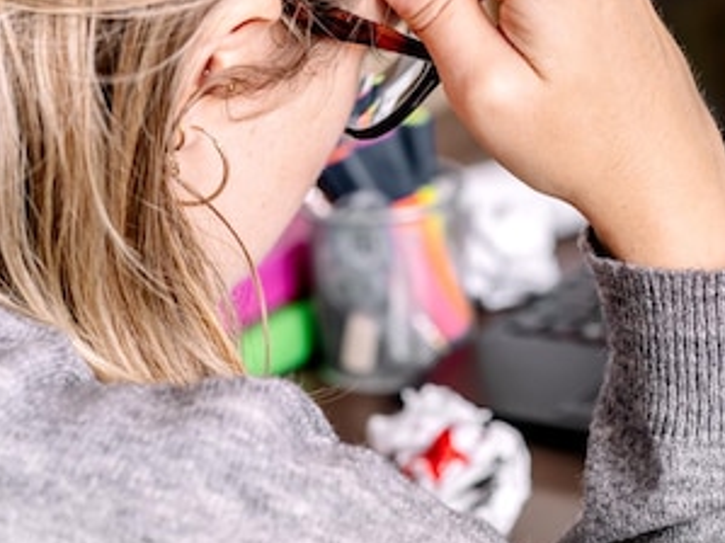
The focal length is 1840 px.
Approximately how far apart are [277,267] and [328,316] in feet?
0.16

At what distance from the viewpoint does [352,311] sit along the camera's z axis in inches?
49.3

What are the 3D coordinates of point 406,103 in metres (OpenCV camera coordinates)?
(0.02, -0.08, 0.83)

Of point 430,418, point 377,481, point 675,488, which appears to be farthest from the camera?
point 430,418

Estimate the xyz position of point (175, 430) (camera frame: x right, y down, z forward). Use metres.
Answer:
(-0.06, 0.05, 0.60)

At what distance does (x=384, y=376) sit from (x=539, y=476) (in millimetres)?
170

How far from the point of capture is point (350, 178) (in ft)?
4.19

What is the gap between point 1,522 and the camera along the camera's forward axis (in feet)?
1.94

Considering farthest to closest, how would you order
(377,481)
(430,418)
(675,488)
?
(430,418), (675,488), (377,481)

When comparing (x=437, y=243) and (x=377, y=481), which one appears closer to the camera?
(x=377, y=481)

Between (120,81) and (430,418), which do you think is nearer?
(120,81)

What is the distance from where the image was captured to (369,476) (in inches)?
25.0

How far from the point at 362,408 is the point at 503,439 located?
16 cm

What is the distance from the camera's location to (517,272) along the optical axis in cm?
134

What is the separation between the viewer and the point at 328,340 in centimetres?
127

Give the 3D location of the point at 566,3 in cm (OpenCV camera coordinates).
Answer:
(8, -11, 76)

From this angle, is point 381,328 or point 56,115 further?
point 381,328

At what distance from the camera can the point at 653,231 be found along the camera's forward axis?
0.79m

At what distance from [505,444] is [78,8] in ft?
1.67

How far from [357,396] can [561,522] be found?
224 millimetres

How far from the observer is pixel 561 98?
2.56 ft

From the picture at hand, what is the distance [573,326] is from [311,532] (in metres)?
0.70

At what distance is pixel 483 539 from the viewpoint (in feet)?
2.13
